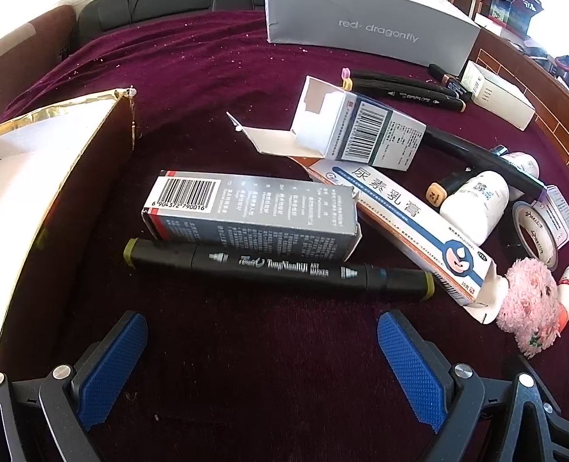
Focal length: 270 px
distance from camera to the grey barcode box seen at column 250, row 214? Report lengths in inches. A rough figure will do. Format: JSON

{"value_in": 4}

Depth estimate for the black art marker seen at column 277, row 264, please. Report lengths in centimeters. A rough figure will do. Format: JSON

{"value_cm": 11}

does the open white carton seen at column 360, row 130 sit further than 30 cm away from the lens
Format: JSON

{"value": false}

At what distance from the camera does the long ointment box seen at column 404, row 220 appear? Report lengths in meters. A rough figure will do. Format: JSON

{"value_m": 0.12}

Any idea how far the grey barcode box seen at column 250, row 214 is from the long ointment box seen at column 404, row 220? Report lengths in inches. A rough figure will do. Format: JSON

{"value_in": 3}

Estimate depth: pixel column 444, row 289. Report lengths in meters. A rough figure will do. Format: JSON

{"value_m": 0.11}

